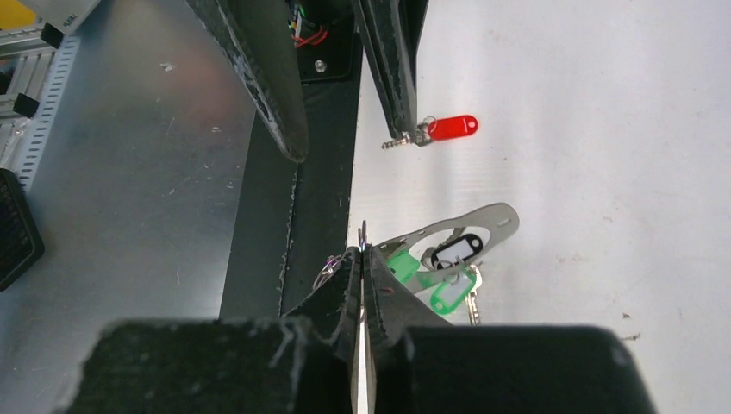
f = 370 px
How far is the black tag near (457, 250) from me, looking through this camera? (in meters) Roughly 0.321 m from the viewpoint.
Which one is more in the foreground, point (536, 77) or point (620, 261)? Closer: point (620, 261)
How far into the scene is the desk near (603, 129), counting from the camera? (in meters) I'd say 0.329 m.
